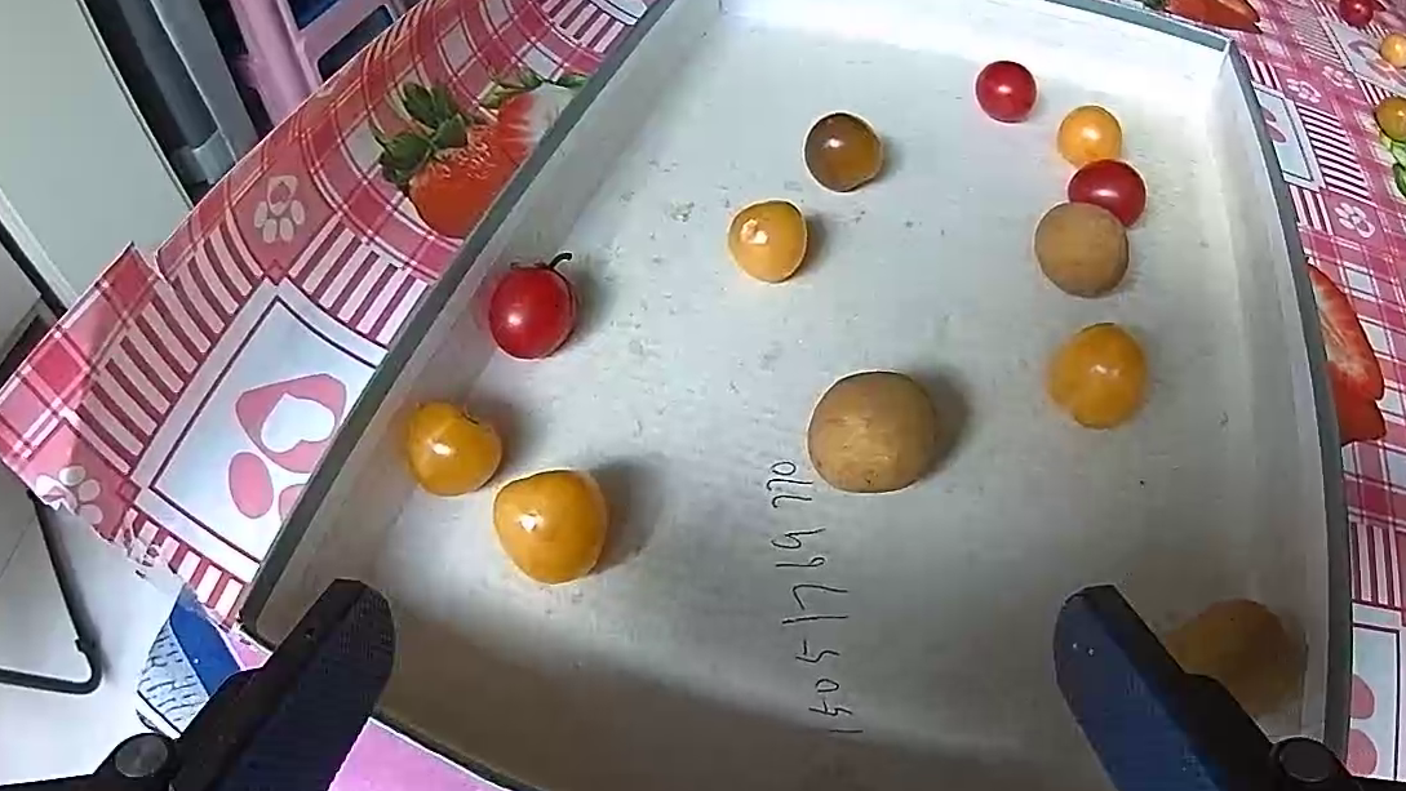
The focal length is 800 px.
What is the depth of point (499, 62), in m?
0.256
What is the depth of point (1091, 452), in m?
0.177
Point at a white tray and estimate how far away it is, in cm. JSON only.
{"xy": [650, 696], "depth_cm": 14.9}
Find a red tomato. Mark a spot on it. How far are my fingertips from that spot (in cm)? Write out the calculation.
Where the fingertips would meet: at (718, 567), depth: about 13.1 cm
Red tomato: at (535, 300), depth: about 19.1 cm
Ahead = object depth - fingertip depth = 19.1 - 13.1 = 6.0 cm
Right of the fingertips: about -4.5 cm
Down from the fingertips: about -4.9 cm
Total distance = sqrt(ahead^2 + right^2 + down^2) = sqrt(6.0^2 + (-4.5)^2 + (-4.9)^2) = 9.0 cm
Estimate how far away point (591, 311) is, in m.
0.211
